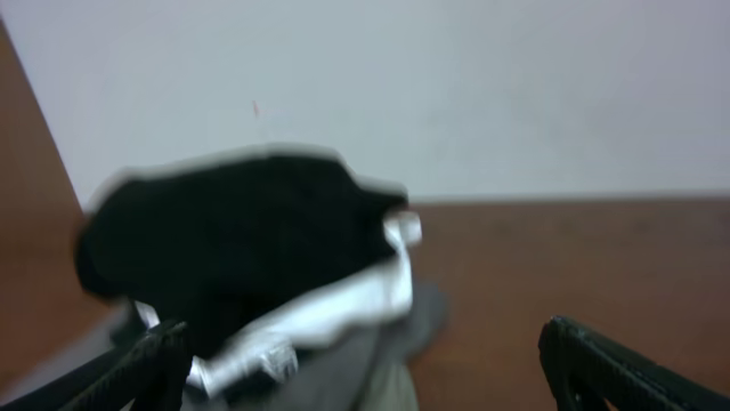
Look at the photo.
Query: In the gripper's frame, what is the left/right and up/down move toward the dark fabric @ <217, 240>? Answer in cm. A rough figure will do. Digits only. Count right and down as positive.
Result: [-8, 4]
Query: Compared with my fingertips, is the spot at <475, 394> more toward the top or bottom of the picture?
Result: bottom
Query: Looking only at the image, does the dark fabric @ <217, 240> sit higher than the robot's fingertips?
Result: yes
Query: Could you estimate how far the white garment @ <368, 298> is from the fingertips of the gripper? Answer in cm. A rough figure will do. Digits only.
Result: 15
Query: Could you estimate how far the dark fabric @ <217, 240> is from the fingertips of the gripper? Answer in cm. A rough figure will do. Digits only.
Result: 14
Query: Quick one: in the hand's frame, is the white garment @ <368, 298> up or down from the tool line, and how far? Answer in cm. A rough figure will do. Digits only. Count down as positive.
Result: 9
